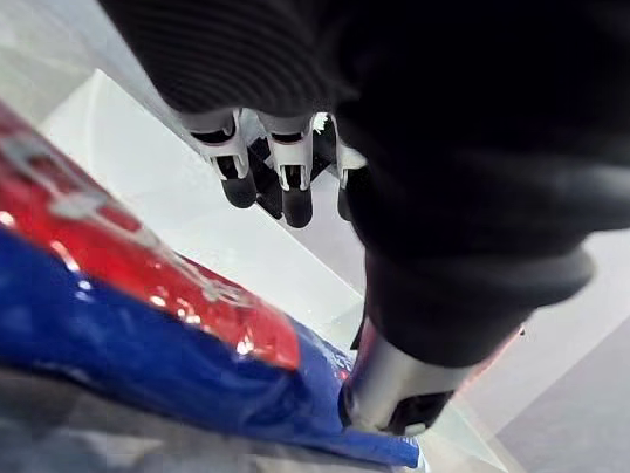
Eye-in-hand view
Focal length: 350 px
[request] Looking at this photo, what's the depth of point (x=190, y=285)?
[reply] 96 mm
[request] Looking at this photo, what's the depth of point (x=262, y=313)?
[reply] 109 mm
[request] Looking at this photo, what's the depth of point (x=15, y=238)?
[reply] 63 mm
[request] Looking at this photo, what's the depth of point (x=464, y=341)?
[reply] 66 mm
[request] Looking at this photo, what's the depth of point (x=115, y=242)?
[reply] 84 mm
